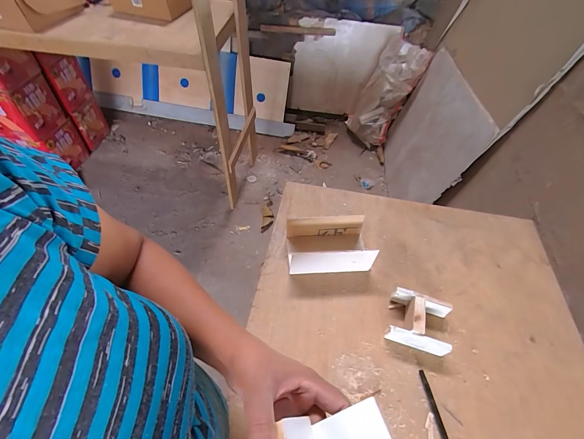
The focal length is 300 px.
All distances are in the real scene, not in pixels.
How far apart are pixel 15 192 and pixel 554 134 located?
1.138 meters

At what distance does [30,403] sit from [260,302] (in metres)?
0.345

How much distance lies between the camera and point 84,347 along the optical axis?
188 mm

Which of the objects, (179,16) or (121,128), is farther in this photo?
(121,128)

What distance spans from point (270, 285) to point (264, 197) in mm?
1187

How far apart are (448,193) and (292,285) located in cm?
100.3

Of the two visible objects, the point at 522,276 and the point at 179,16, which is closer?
the point at 522,276

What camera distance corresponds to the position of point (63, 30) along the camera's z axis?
1.001m

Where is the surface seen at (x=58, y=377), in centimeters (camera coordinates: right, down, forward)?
(-13.3, 9.0, 16.9)

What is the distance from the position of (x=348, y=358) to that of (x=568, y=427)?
0.295m

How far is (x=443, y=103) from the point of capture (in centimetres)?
138.2

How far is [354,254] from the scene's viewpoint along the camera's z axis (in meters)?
0.490

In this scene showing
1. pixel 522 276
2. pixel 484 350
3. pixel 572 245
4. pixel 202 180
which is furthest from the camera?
pixel 202 180

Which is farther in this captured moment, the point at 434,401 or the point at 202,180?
the point at 202,180

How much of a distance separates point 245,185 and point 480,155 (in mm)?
1139

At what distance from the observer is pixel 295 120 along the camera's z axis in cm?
204.4

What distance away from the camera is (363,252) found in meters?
0.488

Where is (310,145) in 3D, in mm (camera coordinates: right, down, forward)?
(125, -487, 1959)

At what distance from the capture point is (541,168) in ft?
2.804

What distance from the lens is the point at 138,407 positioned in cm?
20.1

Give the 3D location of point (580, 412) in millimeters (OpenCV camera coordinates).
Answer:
(394, 263, 404)

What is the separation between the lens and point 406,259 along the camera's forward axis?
547 mm

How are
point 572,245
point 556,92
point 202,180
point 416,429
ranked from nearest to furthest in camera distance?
1. point 416,429
2. point 572,245
3. point 556,92
4. point 202,180
